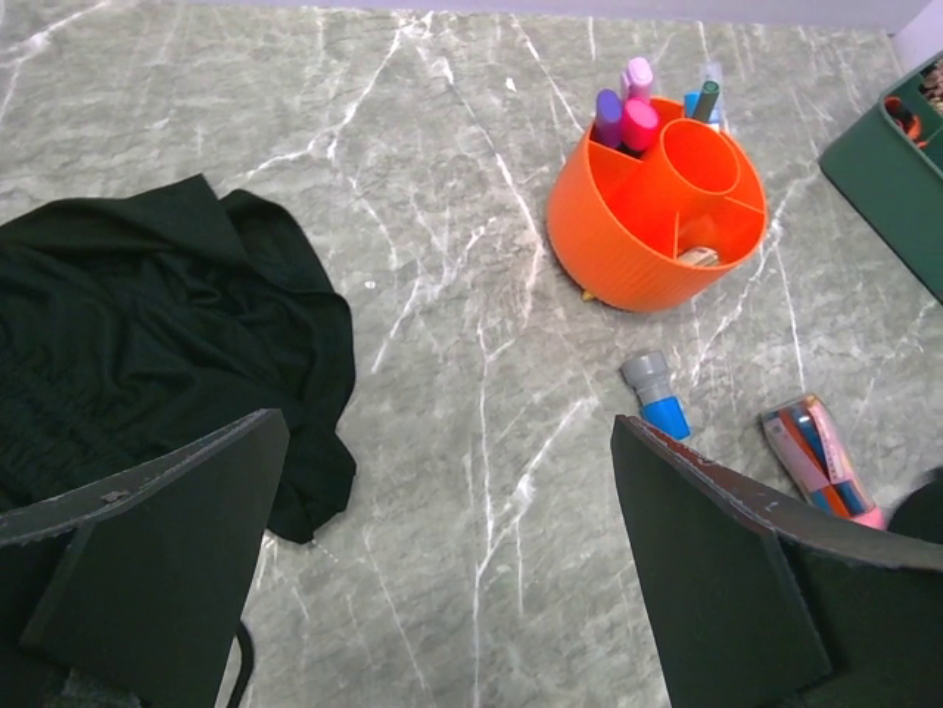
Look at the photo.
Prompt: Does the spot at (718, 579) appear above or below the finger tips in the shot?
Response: below

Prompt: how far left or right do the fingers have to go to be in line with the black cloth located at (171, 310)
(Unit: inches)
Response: left by 6.6 in

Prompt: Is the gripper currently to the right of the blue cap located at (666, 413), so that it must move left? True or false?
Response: false

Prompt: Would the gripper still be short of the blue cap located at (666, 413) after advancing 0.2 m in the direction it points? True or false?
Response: false

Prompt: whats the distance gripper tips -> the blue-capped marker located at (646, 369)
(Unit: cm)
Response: 30.9 cm

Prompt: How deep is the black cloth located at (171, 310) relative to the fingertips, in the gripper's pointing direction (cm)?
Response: 14.6 cm

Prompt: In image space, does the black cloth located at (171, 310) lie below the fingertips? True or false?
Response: false

